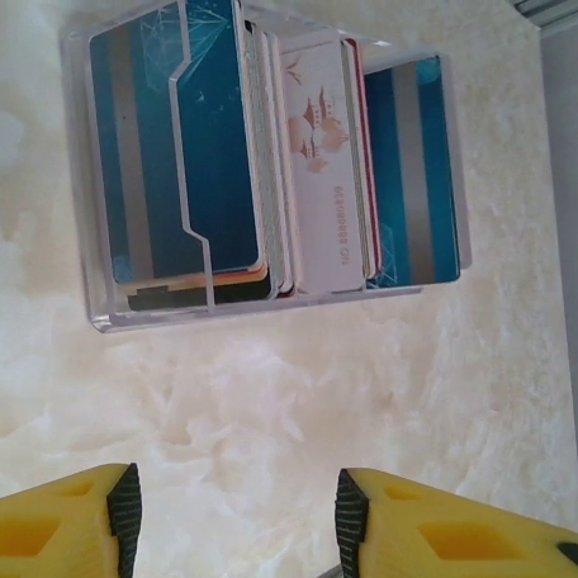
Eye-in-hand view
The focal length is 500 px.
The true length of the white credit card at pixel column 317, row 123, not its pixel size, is 8.9 centimeters.
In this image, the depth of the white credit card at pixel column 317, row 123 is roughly 16.9 centimeters.
